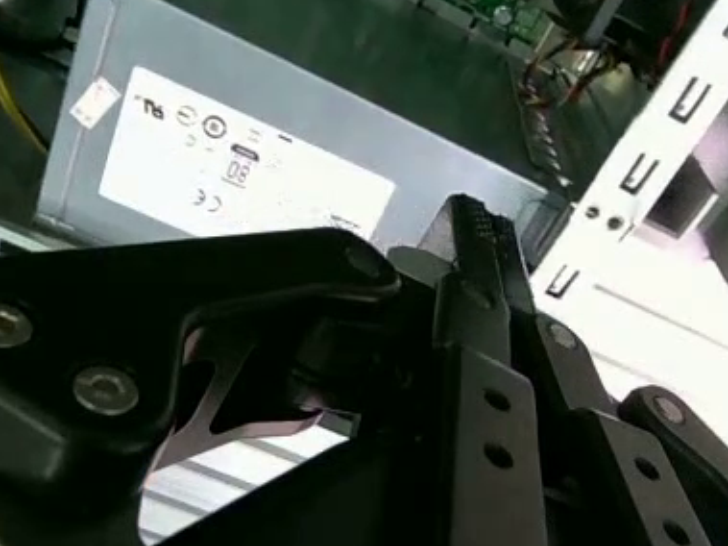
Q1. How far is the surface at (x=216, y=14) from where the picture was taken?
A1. 21.2 cm

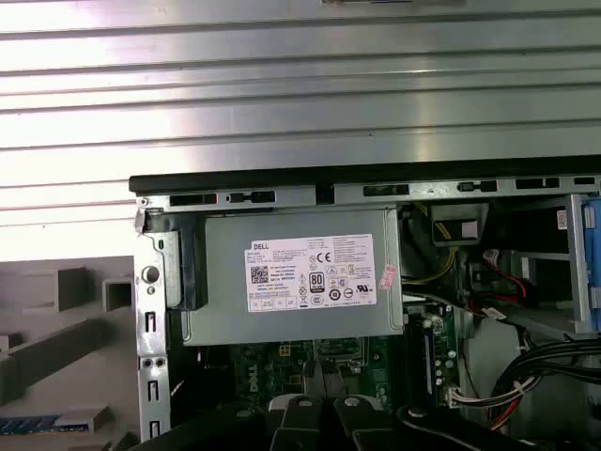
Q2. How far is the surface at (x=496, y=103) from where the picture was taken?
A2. 39.5 cm

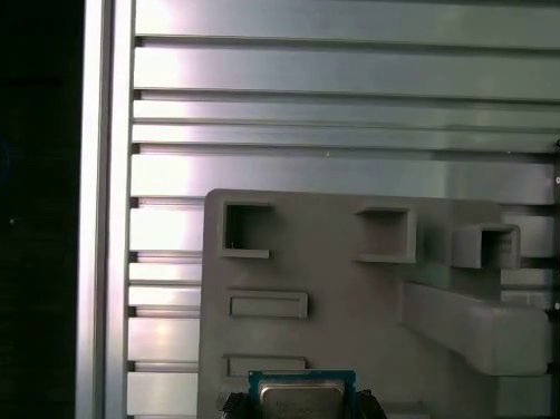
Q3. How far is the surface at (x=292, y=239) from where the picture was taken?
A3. 31.6 cm

